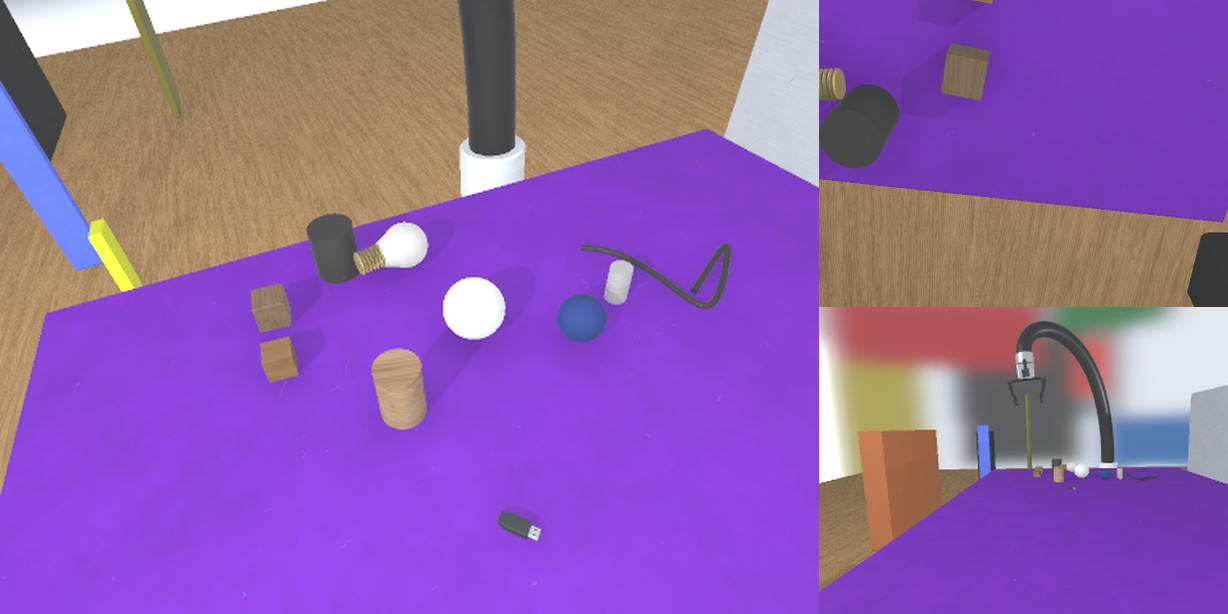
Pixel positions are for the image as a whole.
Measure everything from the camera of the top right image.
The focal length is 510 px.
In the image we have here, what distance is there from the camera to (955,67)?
0.38 metres

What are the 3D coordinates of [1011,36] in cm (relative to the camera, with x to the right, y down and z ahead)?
(-0.9, -9.2, 40.1)

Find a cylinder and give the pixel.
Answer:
[859, 126]

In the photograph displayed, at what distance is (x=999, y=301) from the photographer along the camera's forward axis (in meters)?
1.43

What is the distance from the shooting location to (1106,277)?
139.2 cm

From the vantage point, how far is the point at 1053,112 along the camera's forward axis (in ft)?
1.41

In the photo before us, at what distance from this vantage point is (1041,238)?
1.34 m

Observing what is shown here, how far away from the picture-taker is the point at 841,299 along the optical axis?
1.44 metres

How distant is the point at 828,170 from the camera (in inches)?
17.98

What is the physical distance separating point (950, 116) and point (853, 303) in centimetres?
119.0

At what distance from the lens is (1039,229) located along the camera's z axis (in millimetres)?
1324

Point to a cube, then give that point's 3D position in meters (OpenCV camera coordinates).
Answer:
[965, 71], at (-0.044, -0.061, 0.382)

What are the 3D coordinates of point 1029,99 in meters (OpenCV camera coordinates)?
(0.004, -0.045, 0.426)
